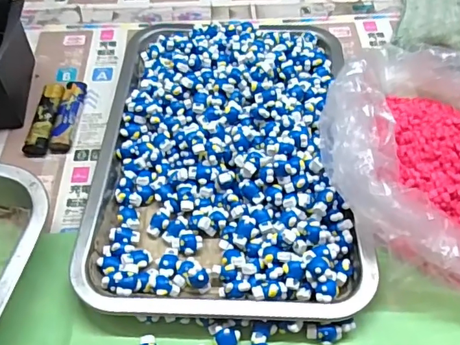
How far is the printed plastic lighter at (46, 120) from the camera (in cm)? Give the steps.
Edges: (58, 82), (32, 157)
Actual size ≈ 7.3 cm
Size in the image = √((58 − 32)² + (157 − 82)²) = 79 px
Focal length ≈ 480 px
Distance from the camera = focal length × actual size / size in the image = 480 × 7.3 / 79 = 44.4 cm
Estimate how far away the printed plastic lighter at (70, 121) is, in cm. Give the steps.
Edges: (78, 81), (57, 153)
Actual size ≈ 7.0 cm
Size in the image = √((78 − 57)² + (153 − 81)²) = 75 px
Distance from the camera = focal length × actual size / size in the image = 480 × 7.0 / 75 = 44.8 cm
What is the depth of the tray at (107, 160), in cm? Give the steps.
Edges: (69, 263), (378, 263)
Actual size ≈ 25.6 cm
Size in the image = 378 − 69 = 309 px
Distance from the camera = focal length × actual size / size in the image = 480 × 25.6 / 309 = 39.8 cm
